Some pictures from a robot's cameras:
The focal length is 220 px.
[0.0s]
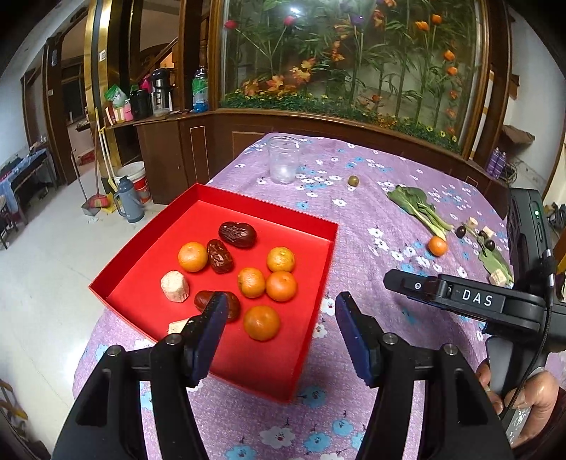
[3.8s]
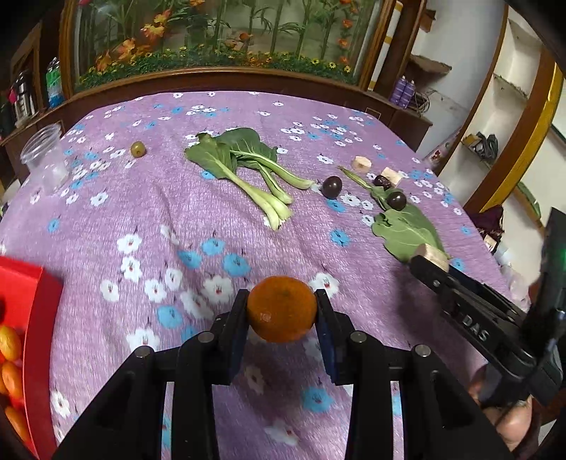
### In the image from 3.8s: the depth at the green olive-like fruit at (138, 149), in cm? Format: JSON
{"estimate_cm": 23.6}

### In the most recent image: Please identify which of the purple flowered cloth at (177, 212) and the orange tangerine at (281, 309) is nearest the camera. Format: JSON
{"estimate": "orange tangerine"}

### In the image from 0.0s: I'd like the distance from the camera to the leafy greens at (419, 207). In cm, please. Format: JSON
{"estimate_cm": 41.1}

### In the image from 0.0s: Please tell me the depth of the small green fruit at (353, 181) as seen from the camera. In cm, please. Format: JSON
{"estimate_cm": 45.0}

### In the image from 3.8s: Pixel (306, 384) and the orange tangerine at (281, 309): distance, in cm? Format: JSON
{"estimate_cm": 7.8}

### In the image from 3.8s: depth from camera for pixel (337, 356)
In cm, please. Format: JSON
{"estimate_cm": 7.1}

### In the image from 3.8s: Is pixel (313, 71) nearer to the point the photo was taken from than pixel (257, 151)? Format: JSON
{"estimate": false}

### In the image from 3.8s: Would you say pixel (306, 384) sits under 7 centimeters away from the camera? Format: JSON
{"estimate": false}

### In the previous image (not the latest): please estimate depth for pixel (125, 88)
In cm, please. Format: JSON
{"estimate_cm": 115.1}

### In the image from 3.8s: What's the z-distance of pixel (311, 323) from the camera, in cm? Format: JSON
{"estimate_cm": 10.1}

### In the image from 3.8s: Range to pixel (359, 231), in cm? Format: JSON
{"estimate_cm": 23.1}

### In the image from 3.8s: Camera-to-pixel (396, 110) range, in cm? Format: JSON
{"estimate_cm": 107.0}

